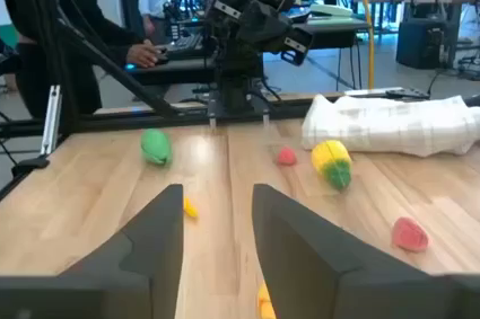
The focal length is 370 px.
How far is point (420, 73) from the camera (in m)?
4.238
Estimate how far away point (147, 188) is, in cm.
52.2
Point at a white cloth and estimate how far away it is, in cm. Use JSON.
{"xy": [422, 129], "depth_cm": 50.3}
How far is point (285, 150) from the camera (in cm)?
55.7
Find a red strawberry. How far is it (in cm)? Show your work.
Position in the image: (410, 238)
Edges: (406, 249), (415, 222)
Size in pixels = sqrt((415 - 406)**2 + (249 - 222)**2) = 28 px
Real size ~ 2.7 cm
Depth = focal length * real size / size in pixels = 370 * 2.7 / 28 = 35.7 cm
